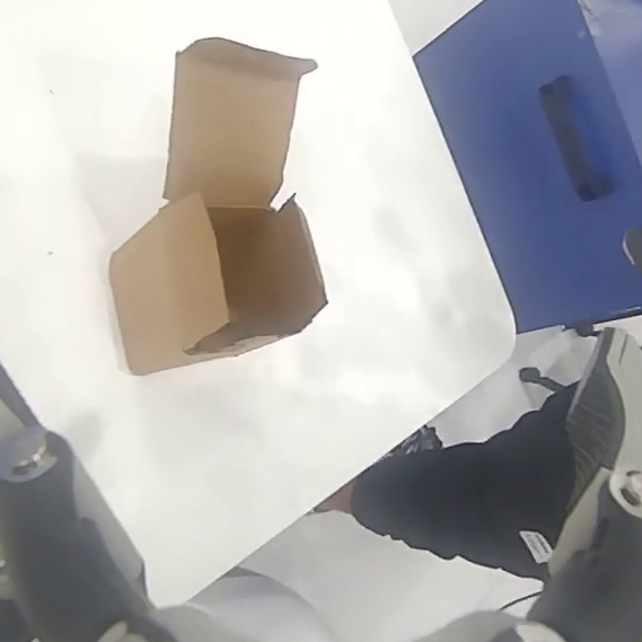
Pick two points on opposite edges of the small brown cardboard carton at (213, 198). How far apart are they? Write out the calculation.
Physical size ≈ 16.2 cm
Edges: (206, 38), (220, 355)
Size in the image = √((220 − 206)² + (355 − 38)²) = 317 px
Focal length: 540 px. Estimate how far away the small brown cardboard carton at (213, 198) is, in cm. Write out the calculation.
Distance from the camera = focal length × physical size / size in the image = 540 × 16.2 / 317 = 27.6 cm
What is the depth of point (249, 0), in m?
0.48
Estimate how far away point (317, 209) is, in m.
0.47
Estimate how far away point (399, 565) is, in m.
1.32
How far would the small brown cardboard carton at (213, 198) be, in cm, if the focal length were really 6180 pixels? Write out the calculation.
Distance from the camera = focal length × physical size / size in the image = 6180 × 16.2 / 317 = 315.8 cm
